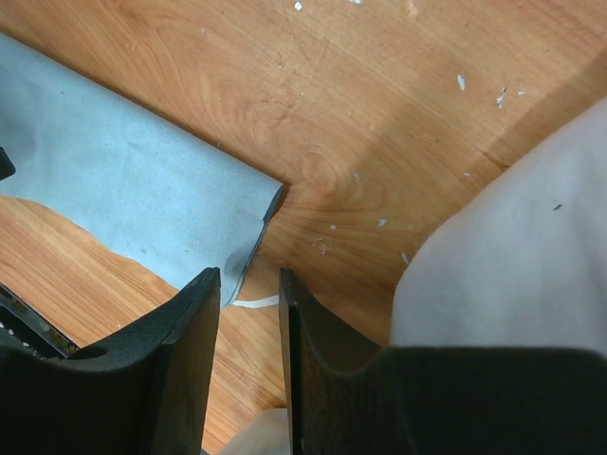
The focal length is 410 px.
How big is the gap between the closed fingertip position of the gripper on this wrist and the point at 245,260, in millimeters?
8

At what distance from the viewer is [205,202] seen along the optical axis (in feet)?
0.484

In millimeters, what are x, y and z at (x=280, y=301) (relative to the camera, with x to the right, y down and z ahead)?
(-9, 27, 147)

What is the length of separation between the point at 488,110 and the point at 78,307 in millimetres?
199

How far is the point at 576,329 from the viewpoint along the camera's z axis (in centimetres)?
8.3

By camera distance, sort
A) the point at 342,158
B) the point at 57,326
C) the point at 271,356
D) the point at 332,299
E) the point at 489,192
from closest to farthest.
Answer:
the point at 489,192 → the point at 342,158 → the point at 332,299 → the point at 271,356 → the point at 57,326

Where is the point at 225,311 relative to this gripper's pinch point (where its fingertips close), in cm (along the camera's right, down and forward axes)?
(-1.3, 1.6, 2.1)

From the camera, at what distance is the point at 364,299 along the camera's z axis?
14.6 centimetres

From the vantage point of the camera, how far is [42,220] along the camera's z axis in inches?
7.11

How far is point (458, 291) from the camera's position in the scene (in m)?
0.104

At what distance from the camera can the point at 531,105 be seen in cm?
10.8

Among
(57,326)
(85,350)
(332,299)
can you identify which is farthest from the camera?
(57,326)

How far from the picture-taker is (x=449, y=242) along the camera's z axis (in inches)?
4.32

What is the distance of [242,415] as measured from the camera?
193mm

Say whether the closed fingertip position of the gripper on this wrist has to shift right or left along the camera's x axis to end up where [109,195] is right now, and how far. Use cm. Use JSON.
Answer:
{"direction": "left", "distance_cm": 5.9}

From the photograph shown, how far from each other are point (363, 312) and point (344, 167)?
2.10 inches

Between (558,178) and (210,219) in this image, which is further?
(210,219)

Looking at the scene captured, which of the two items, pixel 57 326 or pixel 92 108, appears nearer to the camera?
pixel 92 108

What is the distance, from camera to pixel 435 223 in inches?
5.02

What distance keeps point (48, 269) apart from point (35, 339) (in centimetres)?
7.3

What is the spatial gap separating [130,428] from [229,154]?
9.9cm

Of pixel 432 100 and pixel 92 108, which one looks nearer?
pixel 432 100

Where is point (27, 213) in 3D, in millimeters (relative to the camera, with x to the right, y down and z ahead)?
(-132, -7, 182)

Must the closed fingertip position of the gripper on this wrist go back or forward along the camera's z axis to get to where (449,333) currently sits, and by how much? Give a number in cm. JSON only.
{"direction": "back", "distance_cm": 4.2}

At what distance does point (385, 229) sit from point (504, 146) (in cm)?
4.0

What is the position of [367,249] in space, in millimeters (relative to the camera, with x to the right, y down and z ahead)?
(21, 7, 138)

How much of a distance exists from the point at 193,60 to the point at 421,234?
0.091m
